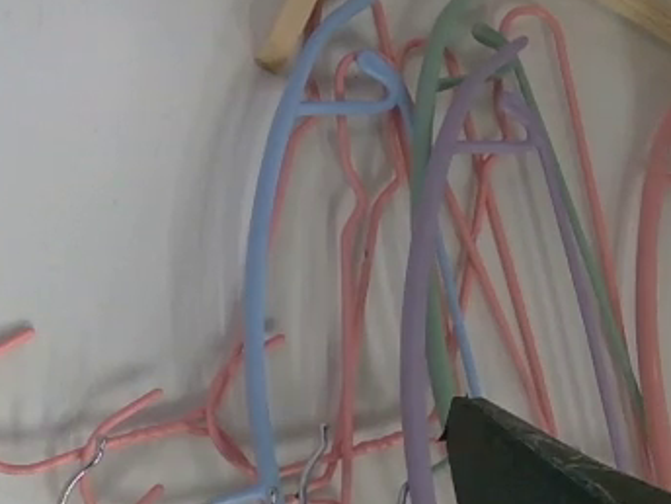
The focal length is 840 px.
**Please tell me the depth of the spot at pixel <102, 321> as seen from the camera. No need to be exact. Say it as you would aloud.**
Thirteen inches.

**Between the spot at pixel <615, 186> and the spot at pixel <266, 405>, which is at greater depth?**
The spot at pixel <615, 186>.

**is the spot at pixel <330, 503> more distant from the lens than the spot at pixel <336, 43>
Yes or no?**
No.

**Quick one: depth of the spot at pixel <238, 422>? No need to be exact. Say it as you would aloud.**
Fourteen inches.

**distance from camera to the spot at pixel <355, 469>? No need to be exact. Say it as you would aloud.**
Fourteen inches.

